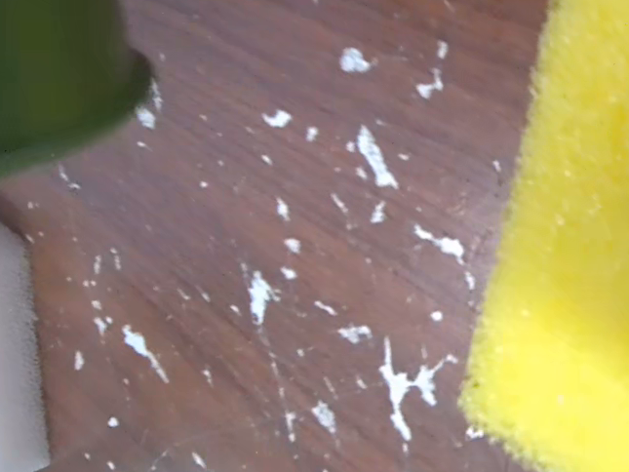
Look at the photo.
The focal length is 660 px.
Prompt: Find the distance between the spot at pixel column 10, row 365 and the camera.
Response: It's 364 mm away.

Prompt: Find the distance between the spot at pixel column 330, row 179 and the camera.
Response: It's 186 mm away.

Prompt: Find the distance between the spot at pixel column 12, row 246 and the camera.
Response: It's 343 mm away.

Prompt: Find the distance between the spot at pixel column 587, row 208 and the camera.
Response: It's 103 mm away.

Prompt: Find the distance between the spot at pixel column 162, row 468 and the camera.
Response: It's 304 mm away.

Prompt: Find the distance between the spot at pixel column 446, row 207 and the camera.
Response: It's 157 mm away.

